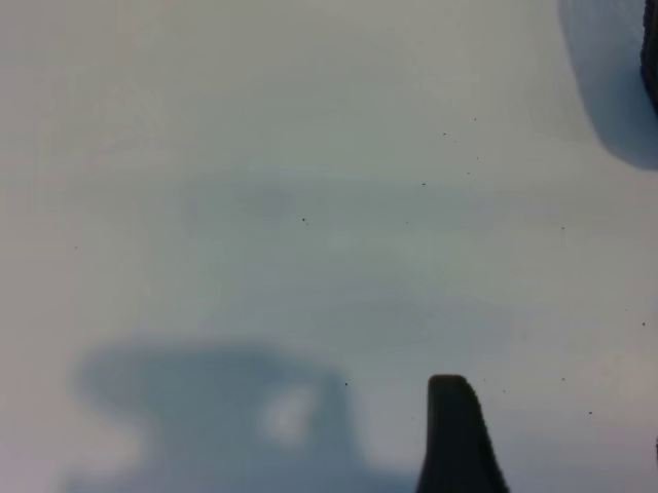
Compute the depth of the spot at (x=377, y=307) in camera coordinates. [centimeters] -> 33.4 centimeters
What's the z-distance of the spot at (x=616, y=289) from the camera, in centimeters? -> 34.4 centimeters
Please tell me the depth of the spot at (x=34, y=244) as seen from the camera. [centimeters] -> 35.2 centimeters
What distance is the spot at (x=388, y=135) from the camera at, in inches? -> 15.8 inches
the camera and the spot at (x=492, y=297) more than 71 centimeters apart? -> No
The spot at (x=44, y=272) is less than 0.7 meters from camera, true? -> Yes
